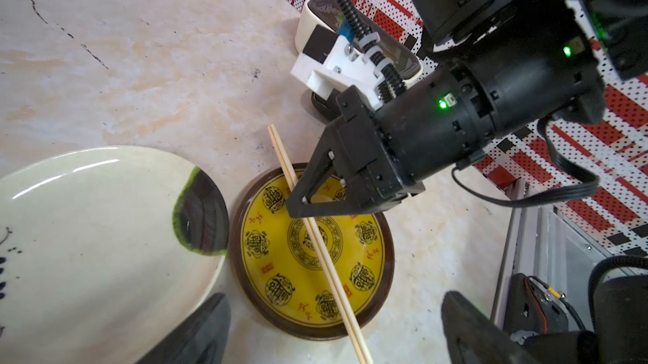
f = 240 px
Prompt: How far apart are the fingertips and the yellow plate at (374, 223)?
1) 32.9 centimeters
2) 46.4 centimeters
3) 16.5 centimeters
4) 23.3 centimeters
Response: 3)

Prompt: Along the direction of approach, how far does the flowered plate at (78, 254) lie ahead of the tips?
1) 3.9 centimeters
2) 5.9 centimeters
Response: 2)

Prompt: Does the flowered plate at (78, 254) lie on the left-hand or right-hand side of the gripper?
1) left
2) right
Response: 1)

